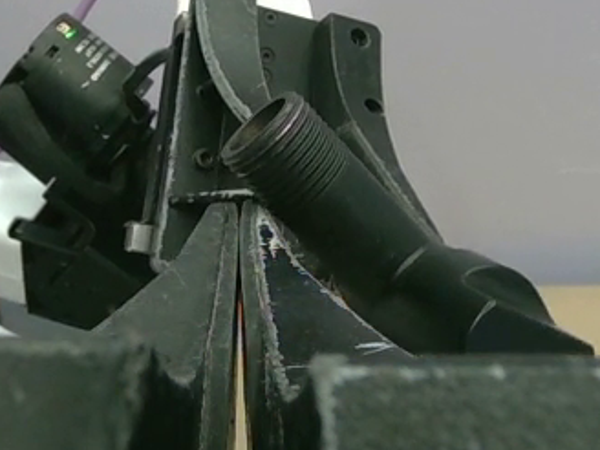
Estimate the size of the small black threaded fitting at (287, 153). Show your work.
Actual size ≈ 1.9 cm
Opposite edges: (253, 188), (320, 121)
Size in pixels = sqrt((320 - 253)^2 + (188 - 121)^2) = 95 px
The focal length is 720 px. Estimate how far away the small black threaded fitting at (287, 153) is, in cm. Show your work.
Depth = focal length * actual size / size in pixels = 720 * 1.9 / 95 = 14.4 cm
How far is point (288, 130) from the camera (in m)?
0.143
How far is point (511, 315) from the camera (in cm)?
12.1
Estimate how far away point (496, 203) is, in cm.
73.2
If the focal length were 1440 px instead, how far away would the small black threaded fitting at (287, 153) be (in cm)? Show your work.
Depth = focal length * actual size / size in pixels = 1440 * 1.9 / 95 = 28.8 cm
